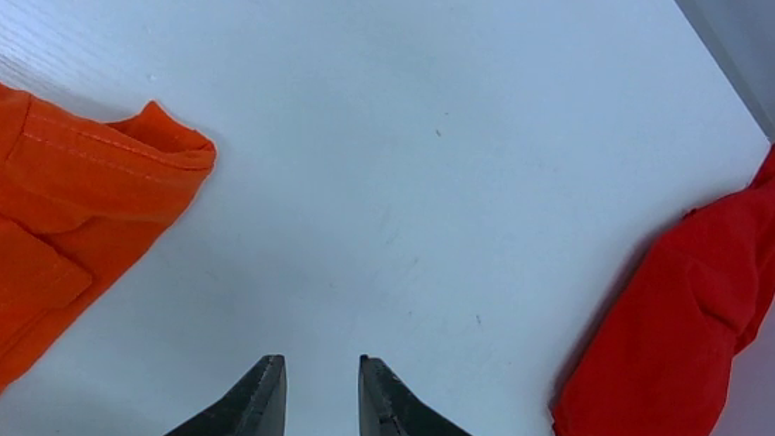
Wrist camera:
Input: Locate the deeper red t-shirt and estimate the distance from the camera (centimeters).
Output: (691,322), 37 centimeters
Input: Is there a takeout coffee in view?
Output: no
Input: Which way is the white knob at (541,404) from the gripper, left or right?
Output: white knob not found
